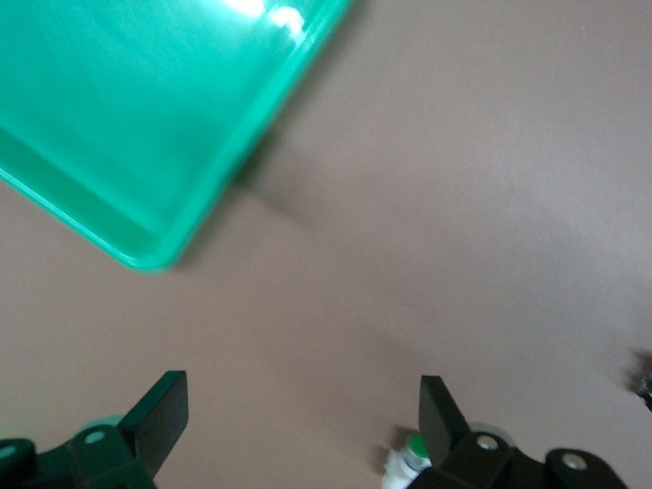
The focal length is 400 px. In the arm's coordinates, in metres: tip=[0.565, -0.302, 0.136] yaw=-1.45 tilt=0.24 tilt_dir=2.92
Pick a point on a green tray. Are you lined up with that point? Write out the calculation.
Green tray: at (137, 102)
Spot straight below the gripper: (330, 274)
Error right in the image ≈ -0.130 m
Error up in the image ≈ 0.125 m
Image right, in the arm's axes = (cos(yaw), sin(yaw)) = (cos(-1.45), sin(-1.45)) = (0.121, -0.993)
Image up, in the arm's axes = (-sin(yaw), cos(yaw)) = (0.993, 0.121)
Move = error right × image right + error up × image up = -0.130 × (0.121, -0.993) + 0.125 × (0.993, 0.121) = (0.108, 0.144) m
Target = tip + move = (0.565, -0.302) + (0.108, 0.144) = (0.673, -0.158) m
Distance to move = √(0.108² + 0.144²) = 0.180 m
Lined up (within 0.02 m)? 0.180 ≥ 0.02, so no
